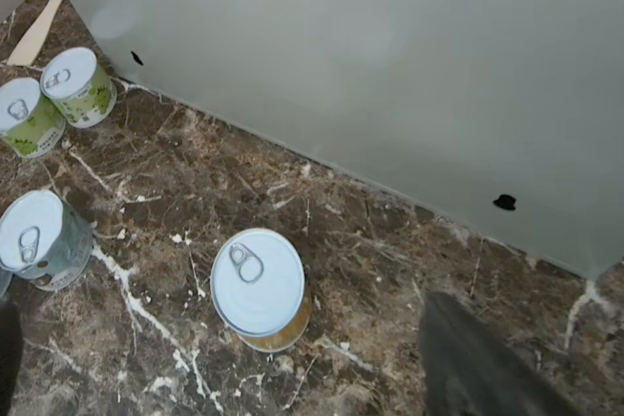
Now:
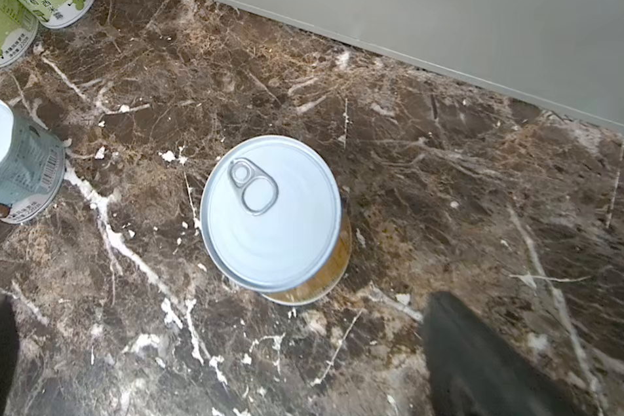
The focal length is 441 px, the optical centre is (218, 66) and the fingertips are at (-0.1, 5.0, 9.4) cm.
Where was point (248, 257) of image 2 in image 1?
[243, 314]
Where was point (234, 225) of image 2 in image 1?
[234, 291]
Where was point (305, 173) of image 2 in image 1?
[281, 255]
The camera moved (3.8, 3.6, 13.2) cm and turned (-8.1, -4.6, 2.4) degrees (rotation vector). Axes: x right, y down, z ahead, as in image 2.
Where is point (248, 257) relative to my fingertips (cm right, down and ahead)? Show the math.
In image 1: (243, 314)
Lens distortion: small
Without the rotation = (243, 314) rotated by (8.1, 4.6, -2.4) degrees = (285, 237)
Disparity in x = 285 - 248 = 37 px
Pixels from centre = 285 - 218 = 67 px
Depth = (focal length * move right - pixels from centre * move ahead) / disparity = (441 * 3.8 - 67 * 13.2) / 37 = (1675.8 - 884.4) / 37 = 791.4 / 37 = 21.4 cm
Right of the camera ≈ 1.4 cm
Down from the camera ≈ 8.7 cm
Offset = (right, down, depth) - fingertips = (1.4, 8.7, 21.4) - (-0.1, 5.0, 9.4) = (1.5, 3.7, 12.0) cm
Between the fingers? no
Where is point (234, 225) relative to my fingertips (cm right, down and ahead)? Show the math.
In image 1: (234, 291)
Lens distortion: small
Without the rotation = (234, 291) rotated by (8.1, 4.6, -2.4) degrees = (275, 217)
Disparity in x = 275 - 234 = 41 px
Pixels from centre = 275 - 218 = 57 px
Depth = (focal length * move right - pixels from centre * move ahead) / disparity = (441 * 3.8 - 57 * 13.2) / 41 = (1675.8 - 752.4) / 41 = 923.4 / 41 = 22.5 cm
Right of the camera ≈ 0.8 cm
Down from the camera ≈ 7.6 cm
Offset = (right, down, depth) - fingertips = (0.8, 7.6, 22.5) - (-0.1, 5.0, 9.4) = (0.9, 2.6, 13.1) cm
Between the fingers? no
